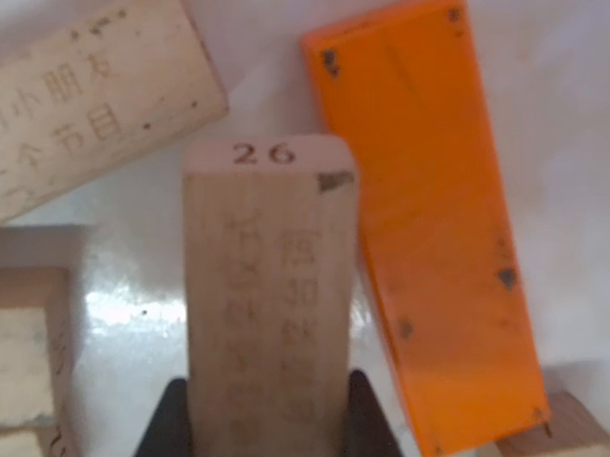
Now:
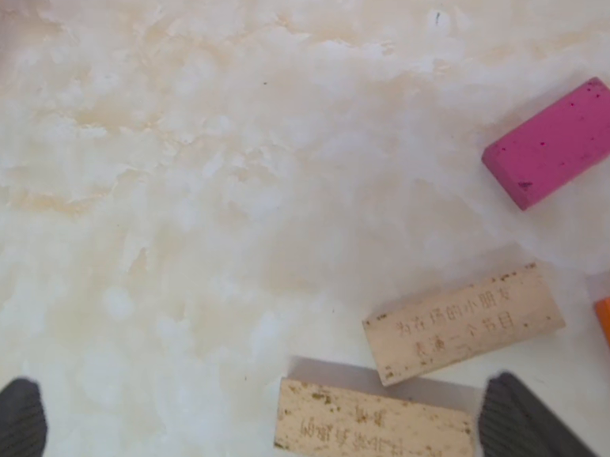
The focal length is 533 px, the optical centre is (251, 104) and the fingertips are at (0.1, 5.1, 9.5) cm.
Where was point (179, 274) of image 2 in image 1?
out of view
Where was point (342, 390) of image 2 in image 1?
out of view
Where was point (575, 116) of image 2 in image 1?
out of view
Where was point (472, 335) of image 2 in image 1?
[33, 164]
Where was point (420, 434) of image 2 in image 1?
out of view
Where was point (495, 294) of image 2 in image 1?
[80, 68]
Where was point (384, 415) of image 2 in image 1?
out of view
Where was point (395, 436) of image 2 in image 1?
out of view
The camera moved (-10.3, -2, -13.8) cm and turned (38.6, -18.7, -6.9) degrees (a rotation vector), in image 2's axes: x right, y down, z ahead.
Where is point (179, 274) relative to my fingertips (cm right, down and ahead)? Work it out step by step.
In image 1: out of view, so can't triangulate
Depth by eye ≈ 26.7 cm
Right of the camera ≈ -3.6 cm
Down from the camera ≈ 7.9 cm
Offset = (right, down, depth) - fingertips = (-3.6, 7.9, 26.7) - (0.1, 5.1, 9.5) = (-3.7, 2.8, 17.2) cm
Between the fingers? no
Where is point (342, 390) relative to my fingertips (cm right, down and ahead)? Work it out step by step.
In image 1: out of view, so can't triangulate
Depth by eye ≈ 21.7 cm
Right of the camera ≈ 3.7 cm
Down from the camera ≈ 10.9 cm
Offset = (right, down, depth) - fingertips = (3.7, 10.9, 21.7) - (0.1, 5.1, 9.5) = (3.6, 5.8, 12.2) cm
Between the fingers? no
